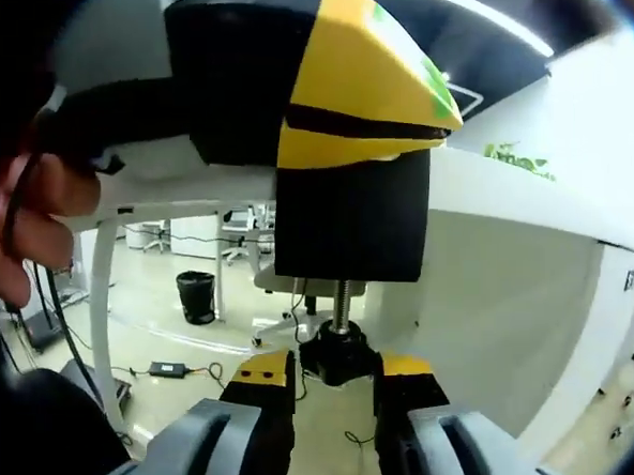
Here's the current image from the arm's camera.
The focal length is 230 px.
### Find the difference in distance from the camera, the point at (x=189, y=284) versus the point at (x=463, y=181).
1092 millimeters

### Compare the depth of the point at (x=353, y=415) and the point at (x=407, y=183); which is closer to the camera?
the point at (x=407, y=183)

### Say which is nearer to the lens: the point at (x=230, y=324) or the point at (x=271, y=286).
the point at (x=271, y=286)

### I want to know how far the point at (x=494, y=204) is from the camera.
67 millimeters

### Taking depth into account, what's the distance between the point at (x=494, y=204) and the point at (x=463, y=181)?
18 millimeters

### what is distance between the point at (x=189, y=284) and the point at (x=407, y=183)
1377 millimeters

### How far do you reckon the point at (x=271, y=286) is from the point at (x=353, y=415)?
608 millimeters

